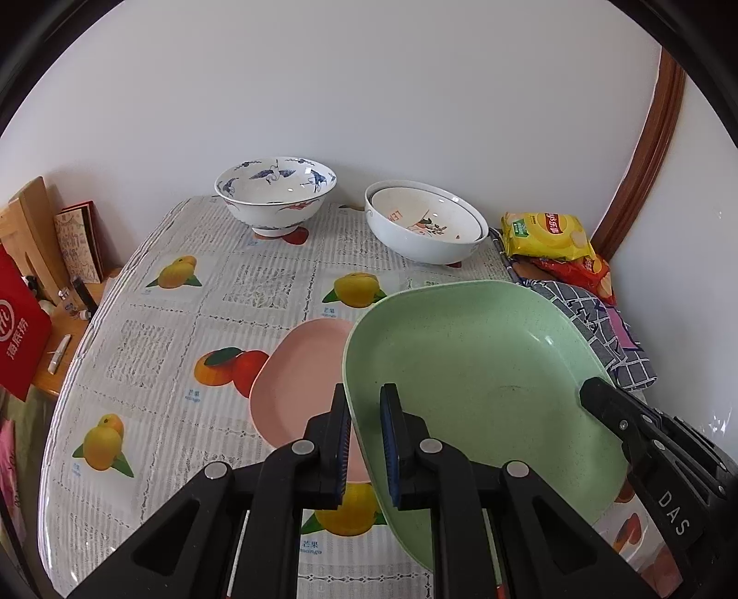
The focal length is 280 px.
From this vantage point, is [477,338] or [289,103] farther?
[289,103]

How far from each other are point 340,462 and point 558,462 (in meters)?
0.126

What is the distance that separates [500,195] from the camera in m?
0.493

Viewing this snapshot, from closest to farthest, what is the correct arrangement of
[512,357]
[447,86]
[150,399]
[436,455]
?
[436,455] < [512,357] < [150,399] < [447,86]

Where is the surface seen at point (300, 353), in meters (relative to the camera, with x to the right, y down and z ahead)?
(-0.061, 0.031, 0.264)

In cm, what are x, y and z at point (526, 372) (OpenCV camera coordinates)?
(9.5, 3.0, 14.5)

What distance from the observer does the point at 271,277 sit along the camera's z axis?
0.341 metres

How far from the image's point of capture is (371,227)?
38.7 cm

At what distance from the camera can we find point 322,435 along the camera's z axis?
0.085 m

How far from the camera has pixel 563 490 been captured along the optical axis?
0.101 m

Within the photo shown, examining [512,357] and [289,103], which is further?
[289,103]

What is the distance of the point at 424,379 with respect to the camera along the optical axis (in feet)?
0.452

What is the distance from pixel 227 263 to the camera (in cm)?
34.4

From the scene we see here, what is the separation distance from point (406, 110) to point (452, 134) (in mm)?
93

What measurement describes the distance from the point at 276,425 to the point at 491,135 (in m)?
0.557

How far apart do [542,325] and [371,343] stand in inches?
4.36

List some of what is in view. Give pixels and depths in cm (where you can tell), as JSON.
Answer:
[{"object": "pink plate", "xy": [300, 369], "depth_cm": 25.8}, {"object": "blue-patterned bowl", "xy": [276, 198]}, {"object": "fruit-print tablecloth", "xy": [152, 341], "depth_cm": 25.1}, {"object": "large green plate", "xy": [480, 369], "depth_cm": 14.5}]

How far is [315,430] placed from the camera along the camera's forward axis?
88 mm
